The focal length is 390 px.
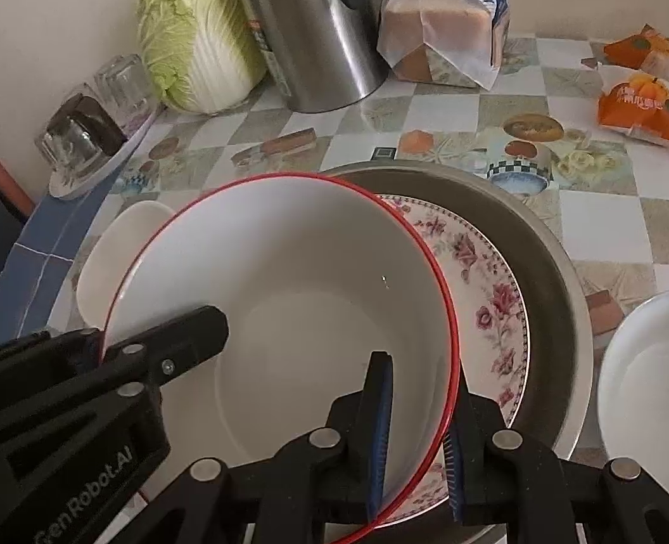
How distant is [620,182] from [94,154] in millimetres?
651

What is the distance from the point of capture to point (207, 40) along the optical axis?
34.8 cm

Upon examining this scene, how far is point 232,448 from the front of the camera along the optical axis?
147 millimetres

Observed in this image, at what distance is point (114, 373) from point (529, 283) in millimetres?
171

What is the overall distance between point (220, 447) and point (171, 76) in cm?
39.5

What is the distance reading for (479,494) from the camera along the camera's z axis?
0.06 metres

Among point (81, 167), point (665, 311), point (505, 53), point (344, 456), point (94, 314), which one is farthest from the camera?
point (81, 167)

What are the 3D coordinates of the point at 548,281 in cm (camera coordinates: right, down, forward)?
(9.9, 0.5, 16.2)

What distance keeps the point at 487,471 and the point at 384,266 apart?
0.257 feet

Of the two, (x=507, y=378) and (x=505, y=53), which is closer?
(x=507, y=378)

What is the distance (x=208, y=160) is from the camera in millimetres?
409

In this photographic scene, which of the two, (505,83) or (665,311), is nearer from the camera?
(665,311)

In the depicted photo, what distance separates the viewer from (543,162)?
0.27 m

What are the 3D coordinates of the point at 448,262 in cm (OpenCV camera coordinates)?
(6.2, -0.5, 20.7)

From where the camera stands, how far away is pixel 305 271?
159mm

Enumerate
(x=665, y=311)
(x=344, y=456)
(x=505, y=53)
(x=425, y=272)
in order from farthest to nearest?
(x=505, y=53) → (x=665, y=311) → (x=425, y=272) → (x=344, y=456)

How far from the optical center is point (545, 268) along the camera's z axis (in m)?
0.17

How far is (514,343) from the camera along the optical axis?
15.7cm

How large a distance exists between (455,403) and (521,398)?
0.237 ft

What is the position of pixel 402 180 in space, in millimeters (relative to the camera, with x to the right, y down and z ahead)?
(40, -55, 228)

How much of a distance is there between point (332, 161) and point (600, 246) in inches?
9.13

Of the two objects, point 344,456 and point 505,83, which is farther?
point 505,83

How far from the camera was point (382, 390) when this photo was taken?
0.10 m
